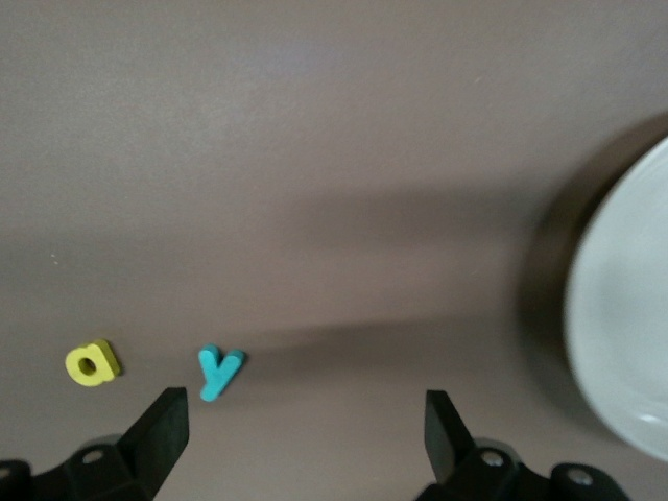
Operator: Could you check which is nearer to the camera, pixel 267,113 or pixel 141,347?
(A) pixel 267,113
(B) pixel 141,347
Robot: A
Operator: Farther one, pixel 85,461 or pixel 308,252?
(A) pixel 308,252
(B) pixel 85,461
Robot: A
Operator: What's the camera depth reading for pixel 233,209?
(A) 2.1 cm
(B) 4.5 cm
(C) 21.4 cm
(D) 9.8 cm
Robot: C
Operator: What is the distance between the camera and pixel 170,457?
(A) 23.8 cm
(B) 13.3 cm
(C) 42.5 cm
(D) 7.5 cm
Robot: B
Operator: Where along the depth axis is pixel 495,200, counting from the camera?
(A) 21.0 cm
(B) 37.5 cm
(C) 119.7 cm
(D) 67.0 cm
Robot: A
